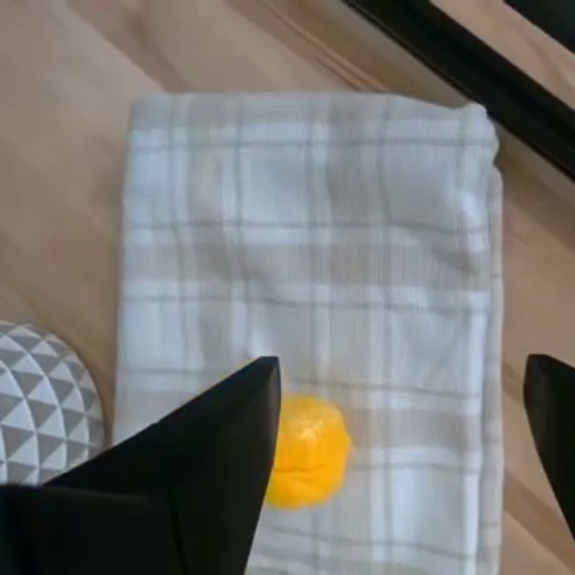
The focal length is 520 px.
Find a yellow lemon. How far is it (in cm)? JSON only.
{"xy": [304, 451], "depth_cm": 21.1}
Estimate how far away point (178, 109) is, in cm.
26.0
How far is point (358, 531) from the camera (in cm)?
25.2
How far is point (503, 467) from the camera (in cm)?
25.0
